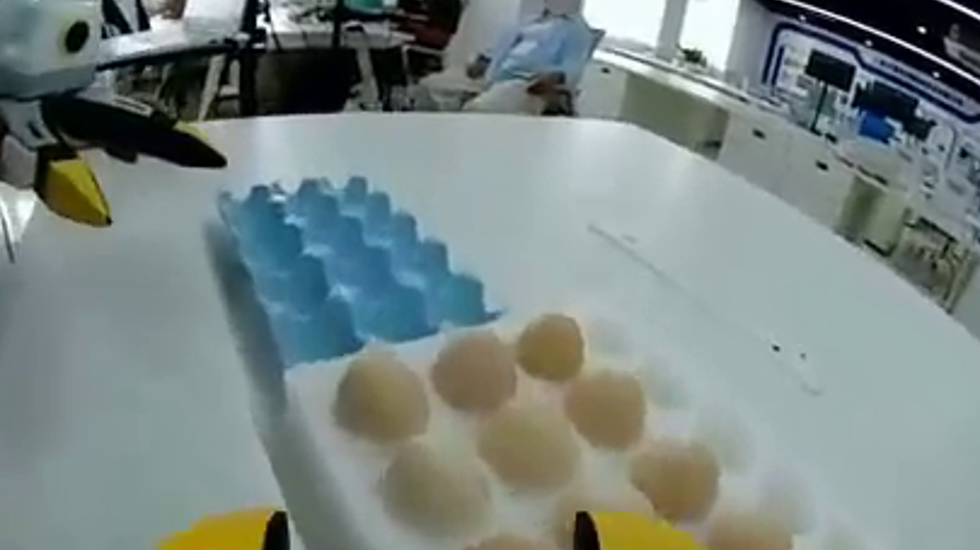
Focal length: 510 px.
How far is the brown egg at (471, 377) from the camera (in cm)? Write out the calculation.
Actual span ~ 4.0 cm
Endpoints: (447, 402), (504, 345)
Span in pixels = sqrt((504 - 447)**2 + (402 - 345)**2) = 81 px
Depth = focal length * actual span / span in pixels = 510 * 4.0 / 81 = 25.2 cm
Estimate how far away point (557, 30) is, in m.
2.167
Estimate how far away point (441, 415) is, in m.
0.238
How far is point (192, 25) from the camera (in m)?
0.868
